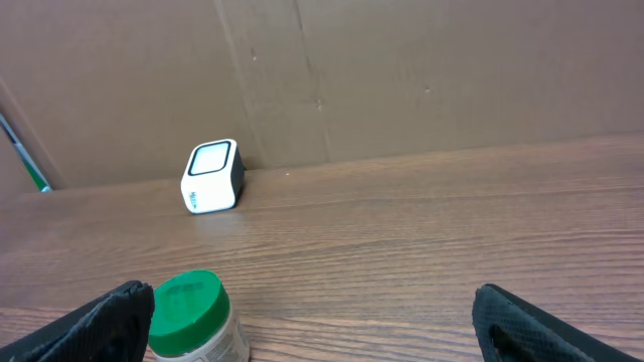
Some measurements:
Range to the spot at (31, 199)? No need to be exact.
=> Roughly 0.85 m.
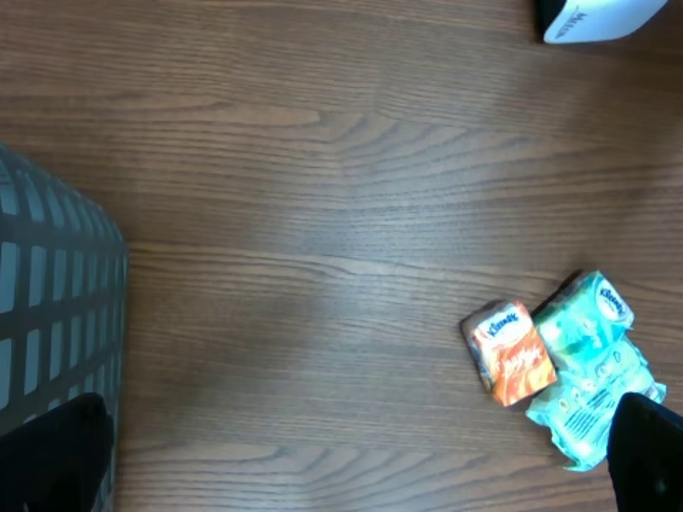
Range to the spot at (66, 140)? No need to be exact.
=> Roughly 0.37 m.
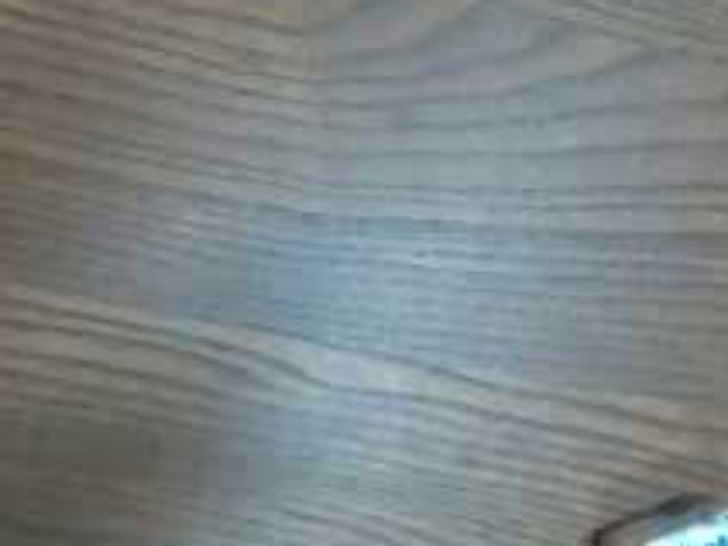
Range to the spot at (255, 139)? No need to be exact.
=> Roughly 0.36 m.
